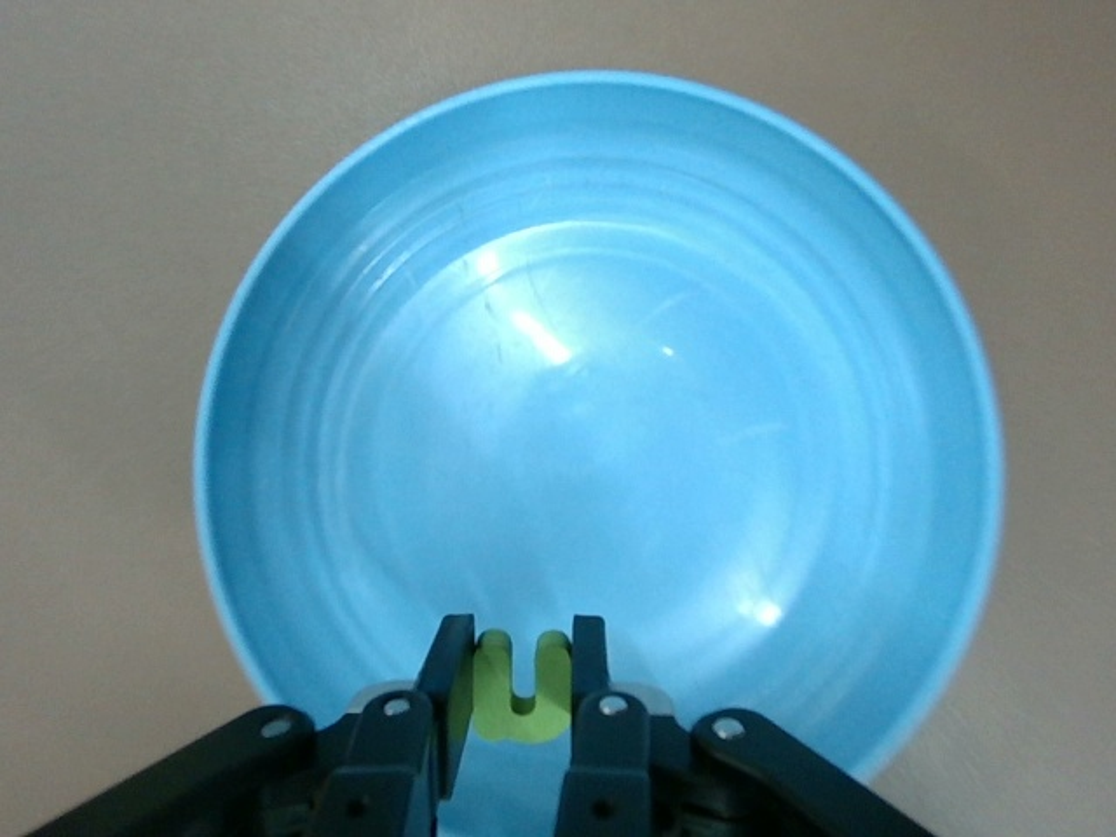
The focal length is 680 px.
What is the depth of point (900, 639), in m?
0.172
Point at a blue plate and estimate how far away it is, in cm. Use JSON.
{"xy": [595, 347], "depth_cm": 19.0}
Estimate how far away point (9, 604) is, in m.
0.201
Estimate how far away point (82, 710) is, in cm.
20.0
